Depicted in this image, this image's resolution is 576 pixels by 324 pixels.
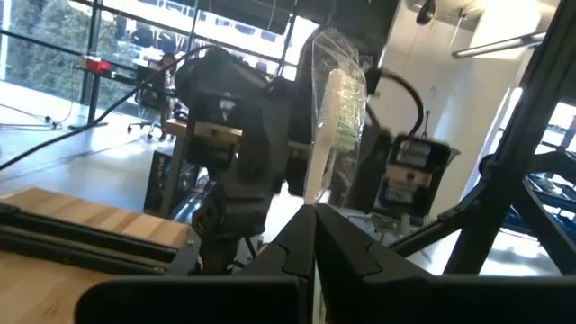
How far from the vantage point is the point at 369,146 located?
0.209 m

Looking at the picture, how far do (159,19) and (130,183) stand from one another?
7.591 feet

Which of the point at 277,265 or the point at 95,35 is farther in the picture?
the point at 95,35

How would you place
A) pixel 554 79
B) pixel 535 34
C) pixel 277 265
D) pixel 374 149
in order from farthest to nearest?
pixel 535 34 > pixel 554 79 > pixel 374 149 > pixel 277 265

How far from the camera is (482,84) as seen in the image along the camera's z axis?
359.7cm

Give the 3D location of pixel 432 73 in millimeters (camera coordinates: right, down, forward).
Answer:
(1996, -1279, 4051)

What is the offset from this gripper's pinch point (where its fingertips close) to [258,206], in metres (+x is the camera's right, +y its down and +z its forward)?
(-0.054, 0.040, 0.303)

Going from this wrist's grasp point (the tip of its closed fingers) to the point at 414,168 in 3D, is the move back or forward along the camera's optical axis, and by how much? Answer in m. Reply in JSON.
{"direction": "forward", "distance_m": 0.104}

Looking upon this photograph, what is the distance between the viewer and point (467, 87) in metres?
3.734

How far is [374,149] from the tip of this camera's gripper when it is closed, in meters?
0.118

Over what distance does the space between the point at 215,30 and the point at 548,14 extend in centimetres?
379.3

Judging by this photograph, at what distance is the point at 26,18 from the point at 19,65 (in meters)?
0.628

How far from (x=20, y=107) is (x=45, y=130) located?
708mm

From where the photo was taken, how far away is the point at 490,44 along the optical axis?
3521 millimetres

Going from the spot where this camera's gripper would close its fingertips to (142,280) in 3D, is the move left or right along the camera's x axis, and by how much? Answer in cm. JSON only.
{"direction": "left", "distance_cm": 2.8}

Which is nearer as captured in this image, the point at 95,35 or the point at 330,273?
the point at 330,273

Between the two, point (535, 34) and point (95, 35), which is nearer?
point (535, 34)

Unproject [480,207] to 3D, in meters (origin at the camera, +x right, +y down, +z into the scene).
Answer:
(0.268, 0.060, 0.406)

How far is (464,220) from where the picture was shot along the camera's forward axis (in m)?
0.412

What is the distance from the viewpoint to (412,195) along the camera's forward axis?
0.219 metres

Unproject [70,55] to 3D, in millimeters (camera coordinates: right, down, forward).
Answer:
(-2961, -1478, 3890)

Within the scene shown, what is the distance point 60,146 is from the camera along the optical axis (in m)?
3.086

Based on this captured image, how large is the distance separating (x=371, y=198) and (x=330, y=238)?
6.00 inches

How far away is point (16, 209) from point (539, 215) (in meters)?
0.765

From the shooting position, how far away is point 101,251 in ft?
1.412

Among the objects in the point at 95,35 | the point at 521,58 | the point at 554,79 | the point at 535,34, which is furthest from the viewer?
the point at 95,35

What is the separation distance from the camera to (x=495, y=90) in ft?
11.419
